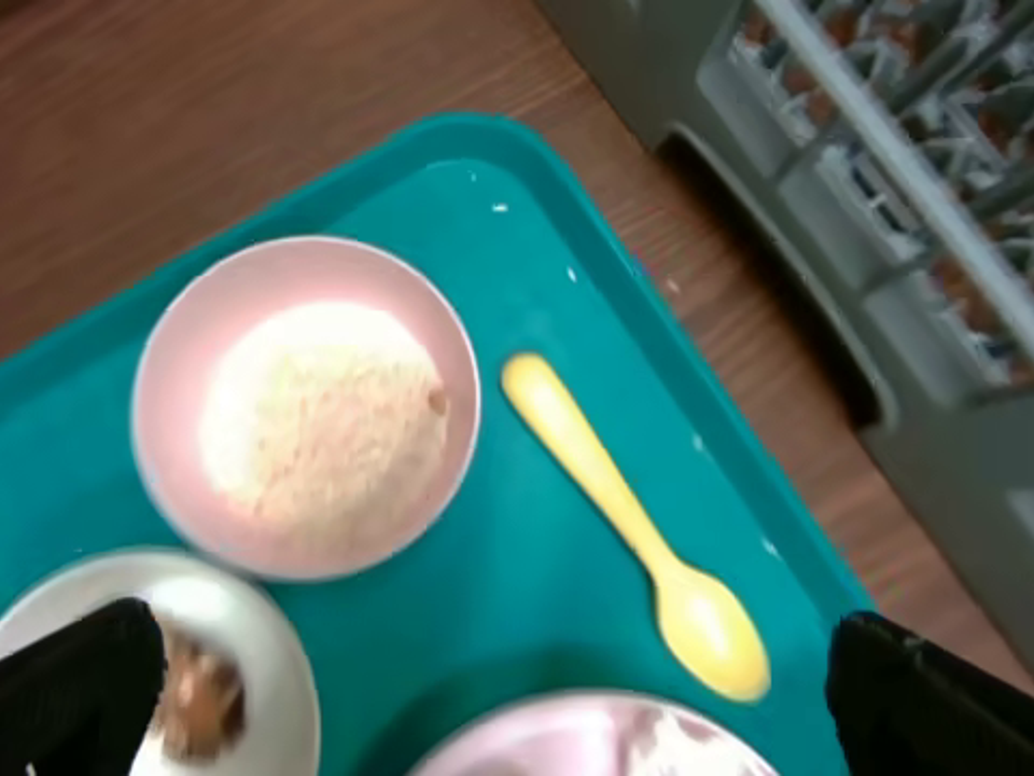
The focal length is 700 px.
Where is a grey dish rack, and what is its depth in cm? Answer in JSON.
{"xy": [938, 136], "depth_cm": 30.8}
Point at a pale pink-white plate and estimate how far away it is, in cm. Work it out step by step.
Location: (296, 270)
Endpoints: (132, 408), (479, 408)
Span in the image = 479 - 132 = 347 px
Real span ≈ 11.7 cm
Distance from the camera = focal length × real span / span in the image = 700 × 11.7 / 347 = 23.6 cm
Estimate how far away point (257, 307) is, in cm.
25.2
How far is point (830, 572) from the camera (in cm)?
27.8
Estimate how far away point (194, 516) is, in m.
0.234
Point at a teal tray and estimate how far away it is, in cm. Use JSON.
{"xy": [502, 615], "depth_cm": 27.9}
